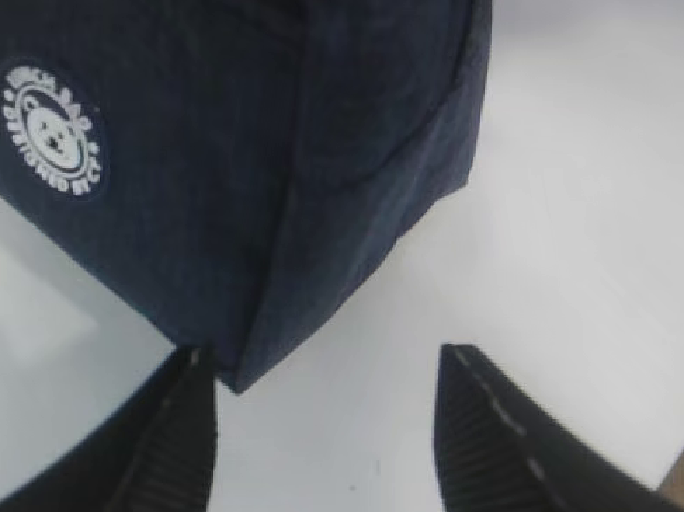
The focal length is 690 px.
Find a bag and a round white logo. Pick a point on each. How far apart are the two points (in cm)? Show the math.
Bag: pixel (221, 94), depth: about 13.5 cm
Round white logo: pixel (55, 136), depth: about 17.6 cm
Difference across the image: about 4.7 cm
Depth difference = 17.6 - 13.5 = 4.1 cm
Total distance = sqrt(difference across the image^2 + depth difference^2) = sqrt(4.7^2 + 4.1^2) = 6.2 cm
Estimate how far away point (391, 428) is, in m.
0.23
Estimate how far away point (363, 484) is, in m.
0.22
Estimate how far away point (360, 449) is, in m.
0.22
